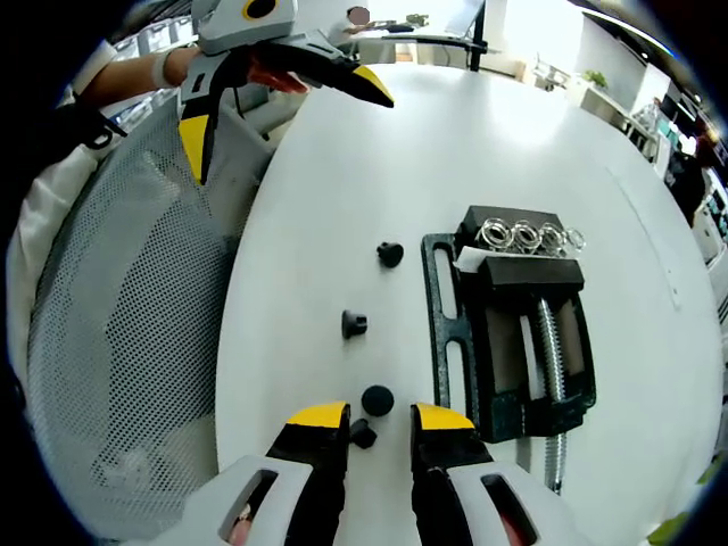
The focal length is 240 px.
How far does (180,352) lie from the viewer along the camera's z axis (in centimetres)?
14.6

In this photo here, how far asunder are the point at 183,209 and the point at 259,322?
144 mm

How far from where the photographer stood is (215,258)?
7.81 inches

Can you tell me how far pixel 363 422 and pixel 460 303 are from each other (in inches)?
4.00

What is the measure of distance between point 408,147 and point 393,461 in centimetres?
29.7

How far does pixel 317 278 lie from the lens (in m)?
0.177

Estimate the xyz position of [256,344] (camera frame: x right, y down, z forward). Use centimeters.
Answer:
(-8.7, 4.0, 15.8)

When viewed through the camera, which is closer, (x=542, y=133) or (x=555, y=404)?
(x=555, y=404)

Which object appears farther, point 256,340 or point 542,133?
point 542,133

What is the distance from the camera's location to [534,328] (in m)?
0.126

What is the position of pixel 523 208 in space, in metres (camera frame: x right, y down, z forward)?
(0.149, -0.082, 0.202)

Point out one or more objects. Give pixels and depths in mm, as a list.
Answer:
- white table [478, 149]: 242 mm
- vise [518, 330]: 129 mm

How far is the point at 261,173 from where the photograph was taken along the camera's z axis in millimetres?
252

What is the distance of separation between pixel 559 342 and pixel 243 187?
12.84 inches

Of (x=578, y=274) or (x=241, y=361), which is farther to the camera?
(x=241, y=361)

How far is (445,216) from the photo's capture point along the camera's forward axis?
0.646ft

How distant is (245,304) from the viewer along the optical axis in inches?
6.74

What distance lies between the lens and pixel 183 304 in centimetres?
16.0
